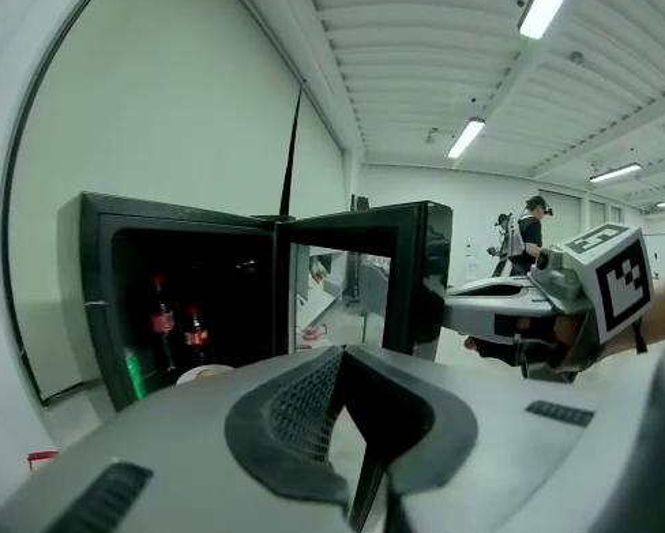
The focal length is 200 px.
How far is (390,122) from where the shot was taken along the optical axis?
2.735 metres

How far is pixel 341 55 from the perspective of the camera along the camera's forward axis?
4.870ft

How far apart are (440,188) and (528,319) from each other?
465.4 centimetres

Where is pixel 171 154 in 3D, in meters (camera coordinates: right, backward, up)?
(-0.757, -0.736, 0.496)

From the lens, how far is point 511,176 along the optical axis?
11.085ft

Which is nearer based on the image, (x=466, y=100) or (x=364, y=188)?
(x=466, y=100)

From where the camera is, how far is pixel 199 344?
46.8 cm

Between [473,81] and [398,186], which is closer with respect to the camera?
[473,81]

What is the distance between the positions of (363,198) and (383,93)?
1.745m

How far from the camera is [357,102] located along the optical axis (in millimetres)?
2337

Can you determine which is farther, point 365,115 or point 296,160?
point 365,115

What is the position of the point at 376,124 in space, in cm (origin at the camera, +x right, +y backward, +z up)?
(71.3, -287.1, 232.7)

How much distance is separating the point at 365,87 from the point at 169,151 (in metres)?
2.414

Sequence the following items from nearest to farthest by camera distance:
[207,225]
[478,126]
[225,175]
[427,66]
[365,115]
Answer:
[207,225] → [225,175] → [427,66] → [478,126] → [365,115]

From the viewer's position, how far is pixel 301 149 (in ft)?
6.420

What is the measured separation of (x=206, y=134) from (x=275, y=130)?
76.7 centimetres

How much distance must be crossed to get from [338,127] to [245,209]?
211.2cm

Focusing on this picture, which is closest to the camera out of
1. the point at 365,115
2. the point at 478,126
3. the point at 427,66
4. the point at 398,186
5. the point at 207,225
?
the point at 207,225

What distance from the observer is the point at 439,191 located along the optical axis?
3882 millimetres

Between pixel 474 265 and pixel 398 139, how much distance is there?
9.750 ft

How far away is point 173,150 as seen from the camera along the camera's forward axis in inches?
29.18

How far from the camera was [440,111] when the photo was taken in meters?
2.198

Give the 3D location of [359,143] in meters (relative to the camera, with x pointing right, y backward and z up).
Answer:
(0.485, -3.441, 2.304)
